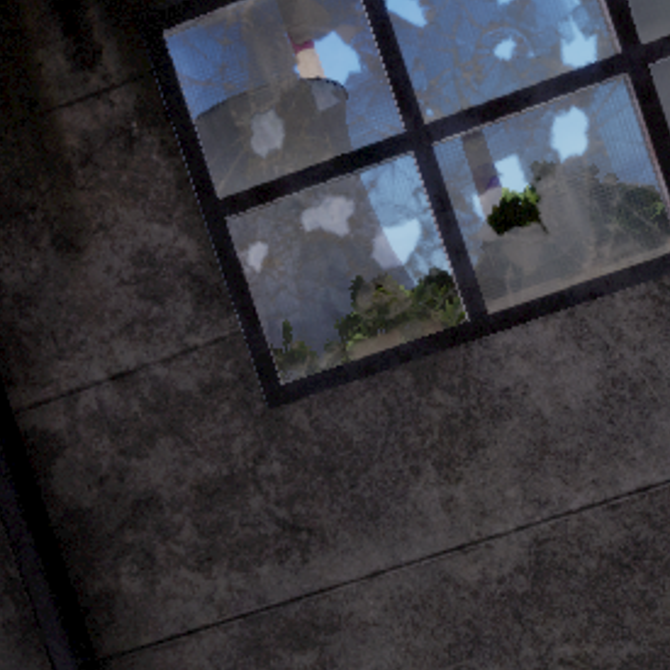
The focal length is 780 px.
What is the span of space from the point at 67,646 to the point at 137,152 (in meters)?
2.49

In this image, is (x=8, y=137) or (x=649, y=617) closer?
(x=649, y=617)

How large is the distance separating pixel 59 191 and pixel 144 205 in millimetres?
450

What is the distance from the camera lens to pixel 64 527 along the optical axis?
3902mm

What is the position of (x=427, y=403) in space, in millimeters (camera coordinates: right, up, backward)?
(457, -360, -3894)

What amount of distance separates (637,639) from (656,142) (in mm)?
2445

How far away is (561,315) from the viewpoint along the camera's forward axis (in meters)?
3.91

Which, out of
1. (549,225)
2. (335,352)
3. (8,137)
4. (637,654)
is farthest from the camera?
(549,225)

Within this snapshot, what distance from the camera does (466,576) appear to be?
12.5 ft

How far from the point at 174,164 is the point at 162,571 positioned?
2.07 m

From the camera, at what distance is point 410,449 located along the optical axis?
12.7 feet

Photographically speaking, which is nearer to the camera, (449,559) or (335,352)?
(449,559)

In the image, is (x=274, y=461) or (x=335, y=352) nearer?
(x=274, y=461)

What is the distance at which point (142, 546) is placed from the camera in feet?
12.7

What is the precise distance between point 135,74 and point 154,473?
2.02 metres

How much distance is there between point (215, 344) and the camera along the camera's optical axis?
3954mm

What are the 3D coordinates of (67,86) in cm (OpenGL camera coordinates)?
(-137, 123, -409)

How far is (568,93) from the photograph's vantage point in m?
4.07

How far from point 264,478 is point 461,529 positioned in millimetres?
1024

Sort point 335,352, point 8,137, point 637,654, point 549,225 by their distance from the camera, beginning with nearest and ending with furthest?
point 637,654
point 8,137
point 335,352
point 549,225

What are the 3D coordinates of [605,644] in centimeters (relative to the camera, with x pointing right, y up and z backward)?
(134, -155, -376)

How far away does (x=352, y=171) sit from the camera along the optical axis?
160 inches

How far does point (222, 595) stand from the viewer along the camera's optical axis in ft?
12.6
